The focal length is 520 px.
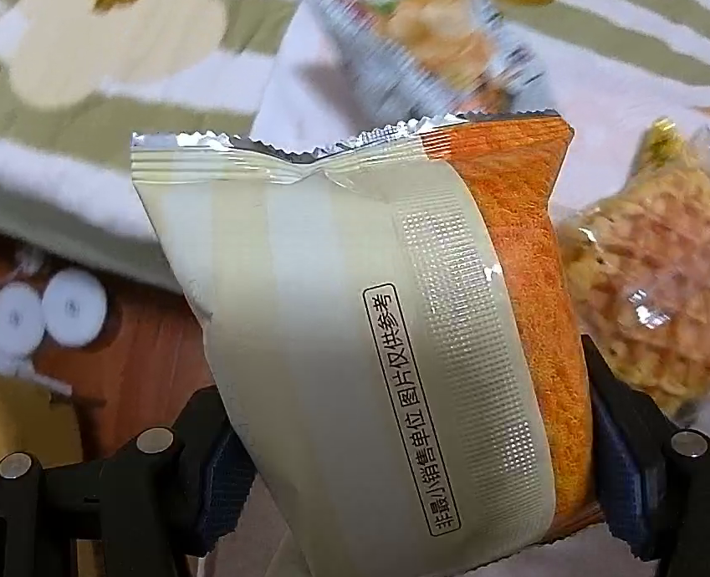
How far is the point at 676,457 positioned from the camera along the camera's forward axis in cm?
7.3

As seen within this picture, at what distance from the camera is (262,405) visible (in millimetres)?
89

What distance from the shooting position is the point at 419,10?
0.663 ft

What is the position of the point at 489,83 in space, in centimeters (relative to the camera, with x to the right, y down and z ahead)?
(5.6, -8.6, 19.7)

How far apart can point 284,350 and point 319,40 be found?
23.4 centimetres

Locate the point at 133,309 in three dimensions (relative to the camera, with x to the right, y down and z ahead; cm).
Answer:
(-42.0, 5.1, 91.0)

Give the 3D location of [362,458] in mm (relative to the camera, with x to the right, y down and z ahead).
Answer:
(1, 30, 87)

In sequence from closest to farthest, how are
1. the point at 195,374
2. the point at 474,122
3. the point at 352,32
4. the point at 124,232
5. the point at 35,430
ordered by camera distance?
the point at 474,122 → the point at 352,32 → the point at 124,232 → the point at 35,430 → the point at 195,374

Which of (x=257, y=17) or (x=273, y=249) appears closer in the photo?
(x=273, y=249)

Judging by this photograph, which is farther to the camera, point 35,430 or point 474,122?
point 35,430

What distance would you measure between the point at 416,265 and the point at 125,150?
0.423 m

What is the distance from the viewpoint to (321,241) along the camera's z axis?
0.092m

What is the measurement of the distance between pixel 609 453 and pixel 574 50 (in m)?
0.602

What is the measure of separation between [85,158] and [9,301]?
2.038 feet

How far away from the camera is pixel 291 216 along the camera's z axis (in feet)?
0.311

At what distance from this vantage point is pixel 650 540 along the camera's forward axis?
6.6cm

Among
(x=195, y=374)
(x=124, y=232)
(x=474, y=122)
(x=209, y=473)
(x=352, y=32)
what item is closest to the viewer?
(x=209, y=473)

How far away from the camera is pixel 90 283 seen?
33.44 inches

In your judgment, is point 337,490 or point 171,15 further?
point 171,15

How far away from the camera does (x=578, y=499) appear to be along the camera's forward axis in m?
0.089

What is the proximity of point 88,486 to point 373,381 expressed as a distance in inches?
2.22

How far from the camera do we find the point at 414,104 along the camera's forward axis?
0.203m
